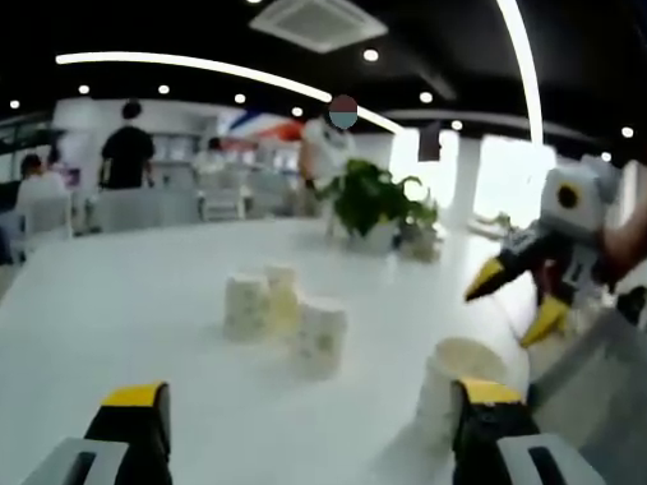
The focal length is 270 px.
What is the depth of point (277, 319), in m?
0.366
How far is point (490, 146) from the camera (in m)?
3.744
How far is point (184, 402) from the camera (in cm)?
22.8
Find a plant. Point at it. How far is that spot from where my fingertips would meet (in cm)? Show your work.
Where the fingertips would meet: pixel (297, 374), depth ~ 12.4 cm
Plant: pixel (365, 192), depth ~ 78.2 cm
Ahead = object depth - fingertip depth = 78.2 - 12.4 = 65.8 cm
Right of the fingertips ~ 19.1 cm
Down from the fingertips ~ -28.2 cm
Straight-line distance = sqrt(ahead**2 + right**2 + down**2) = sqrt(65.8**2 + 19.1**2 + (-28.2)**2) = 74.1 cm
